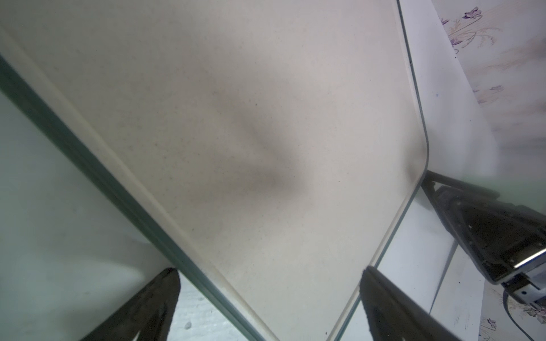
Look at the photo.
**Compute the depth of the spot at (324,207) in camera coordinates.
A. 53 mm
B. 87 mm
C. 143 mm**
C.

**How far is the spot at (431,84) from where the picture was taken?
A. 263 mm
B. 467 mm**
A.

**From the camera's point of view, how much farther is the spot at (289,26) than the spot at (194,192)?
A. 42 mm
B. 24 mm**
B.

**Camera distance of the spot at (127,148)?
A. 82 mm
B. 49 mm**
A.

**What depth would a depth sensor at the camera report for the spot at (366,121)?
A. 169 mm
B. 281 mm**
A.

